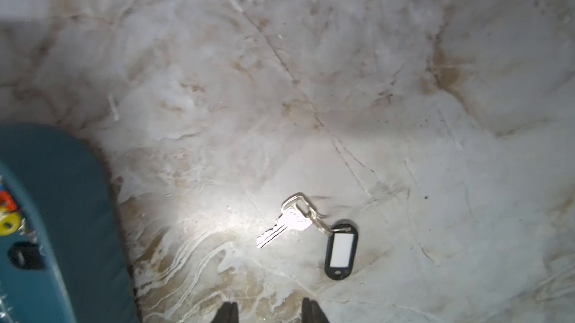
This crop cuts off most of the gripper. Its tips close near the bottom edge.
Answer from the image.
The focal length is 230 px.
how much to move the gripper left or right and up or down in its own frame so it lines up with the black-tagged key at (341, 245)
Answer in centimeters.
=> You'd move 5.3 cm right and 3.4 cm down.
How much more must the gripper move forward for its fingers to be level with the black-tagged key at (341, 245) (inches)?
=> Around 3.0 in to go.
